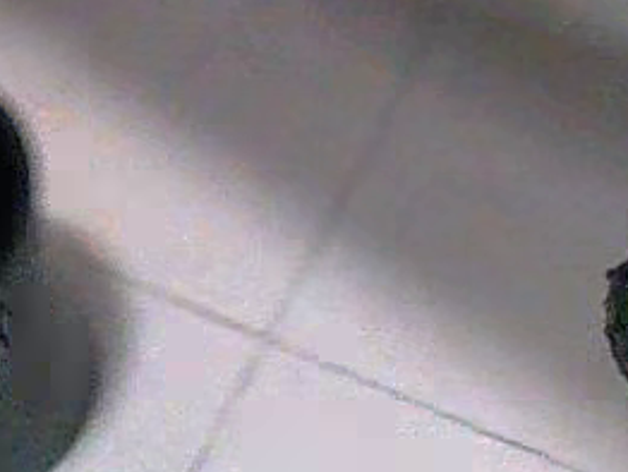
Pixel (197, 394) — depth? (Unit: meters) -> 0.748 meters
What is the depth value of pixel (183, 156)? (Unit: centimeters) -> 85.5 centimeters
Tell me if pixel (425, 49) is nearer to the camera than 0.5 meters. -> Nope
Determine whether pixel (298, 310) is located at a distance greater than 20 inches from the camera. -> Yep
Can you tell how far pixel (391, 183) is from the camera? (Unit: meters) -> 0.827 meters
